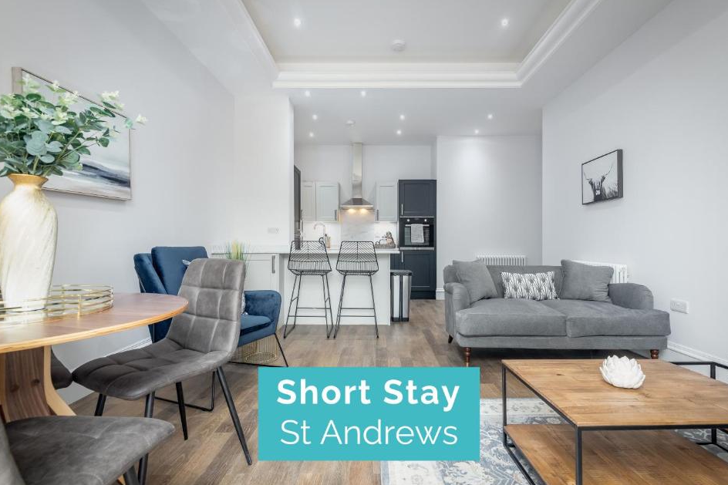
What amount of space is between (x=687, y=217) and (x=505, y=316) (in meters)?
1.69

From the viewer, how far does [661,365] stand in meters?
1.87

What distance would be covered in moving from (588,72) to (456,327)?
137 inches

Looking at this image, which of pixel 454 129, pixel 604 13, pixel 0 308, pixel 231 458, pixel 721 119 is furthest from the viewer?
pixel 454 129

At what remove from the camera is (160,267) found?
103 inches

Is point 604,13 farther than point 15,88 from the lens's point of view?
Yes

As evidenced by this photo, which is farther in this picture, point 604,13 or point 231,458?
point 604,13

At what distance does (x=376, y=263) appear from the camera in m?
4.25

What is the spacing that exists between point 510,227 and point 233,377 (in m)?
5.65

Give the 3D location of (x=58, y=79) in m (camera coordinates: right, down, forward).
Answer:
(-1.93, -1.03, 2.28)

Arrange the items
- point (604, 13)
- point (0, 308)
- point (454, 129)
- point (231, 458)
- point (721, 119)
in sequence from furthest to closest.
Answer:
point (454, 129)
point (604, 13)
point (721, 119)
point (231, 458)
point (0, 308)

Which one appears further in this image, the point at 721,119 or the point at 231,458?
the point at 721,119

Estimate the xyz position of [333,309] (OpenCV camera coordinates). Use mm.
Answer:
(-386, 864, 4525)

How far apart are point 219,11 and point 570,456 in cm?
399

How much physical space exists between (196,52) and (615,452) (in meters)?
4.71

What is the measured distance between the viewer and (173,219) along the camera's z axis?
3.48 meters

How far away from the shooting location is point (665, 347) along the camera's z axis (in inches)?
110

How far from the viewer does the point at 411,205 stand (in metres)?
6.76

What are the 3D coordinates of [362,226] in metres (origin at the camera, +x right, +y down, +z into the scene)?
(-0.02, -0.34, 7.40)

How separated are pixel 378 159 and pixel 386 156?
0.62 ft

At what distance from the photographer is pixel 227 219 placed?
4.67 m

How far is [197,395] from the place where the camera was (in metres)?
2.50

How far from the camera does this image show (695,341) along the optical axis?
2704 mm
